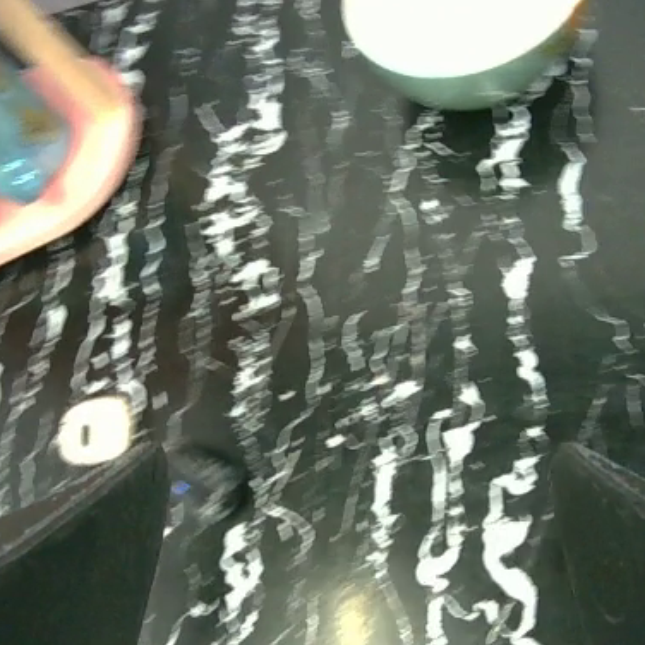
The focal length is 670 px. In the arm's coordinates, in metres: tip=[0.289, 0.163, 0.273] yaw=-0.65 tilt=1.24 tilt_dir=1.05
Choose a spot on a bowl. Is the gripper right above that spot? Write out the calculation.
Bowl: pixel (464, 30)
Spot straight below the gripper: (526, 551)
Error right in the picture ≈ -0.003 m
Error up in the picture ≈ 0.331 m
Picture right, in the arm's axes = (cos(yaw), sin(yaw)) = (cos(-0.65), sin(-0.65)) = (0.796, -0.605)
Picture up, in the arm's axes = (-sin(yaw), cos(yaw)) = (0.605, 0.796)
Move = error right * picture right + error up * picture up = -0.003 * (0.796, -0.605) + 0.331 * (0.605, 0.796) = (0.198, 0.265) m
Goal = tip + move = (0.289, 0.163) + (0.198, 0.265) = (0.487, 0.428) m
Length of the move = sqrt(0.198^2 + 0.265^2) = 0.331 m
Lined up (within 0.02 m)? 0.331 >= 0.02, so no
